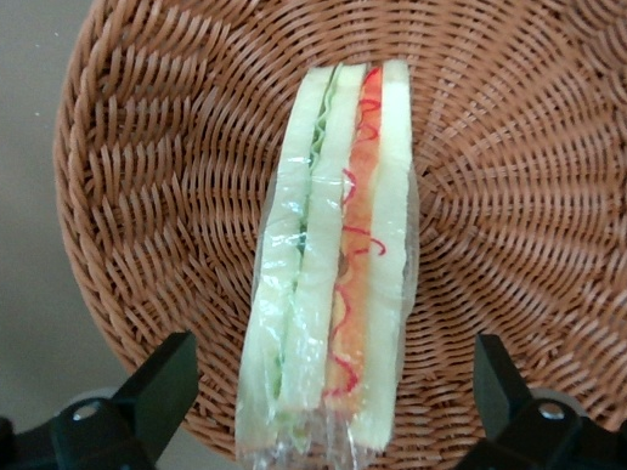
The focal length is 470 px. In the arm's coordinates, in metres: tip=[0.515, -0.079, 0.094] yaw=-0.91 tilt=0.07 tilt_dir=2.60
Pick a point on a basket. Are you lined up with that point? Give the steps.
Basket: at (565, 135)
Where the gripper would land: (339, 341)
Error right in the picture ≈ 0.099 m
Error up in the picture ≈ 0.066 m
Picture right, in the arm's axes = (cos(yaw), sin(yaw)) = (cos(-0.91), sin(-0.91)) = (0.614, -0.790)
Picture up, in the arm's axes = (-sin(yaw), cos(yaw)) = (0.790, 0.614)
Move = error right * picture right + error up * picture up = 0.099 * (0.614, -0.790) + 0.066 * (0.790, 0.614) = (0.113, -0.038) m
Target = tip + move = (0.515, -0.079) + (0.113, -0.038) = (0.628, -0.117) m
Distance to move = sqrt(0.113^2 + (-0.038)^2) = 0.119 m
Lined up (within 0.02 m)? 0.119 >= 0.02, so no
